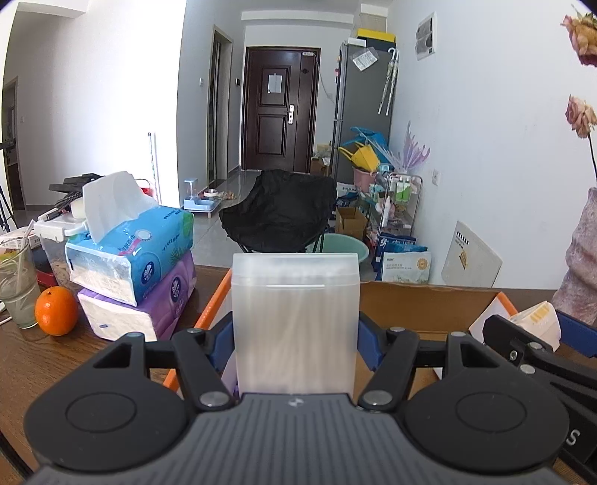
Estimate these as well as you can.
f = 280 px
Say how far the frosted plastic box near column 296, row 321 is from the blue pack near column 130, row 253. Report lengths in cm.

Straight line: 18.1 cm.

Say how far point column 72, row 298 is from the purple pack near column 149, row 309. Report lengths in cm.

Straight line: 13.3 cm.

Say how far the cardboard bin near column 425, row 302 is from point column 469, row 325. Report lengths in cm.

Straight line: 8.5 cm.

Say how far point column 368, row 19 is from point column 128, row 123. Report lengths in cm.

Straight line: 289.3 cm.

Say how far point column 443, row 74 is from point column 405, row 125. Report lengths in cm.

Straight line: 74.8 cm.

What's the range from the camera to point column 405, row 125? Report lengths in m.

Looks like 2.028 m.

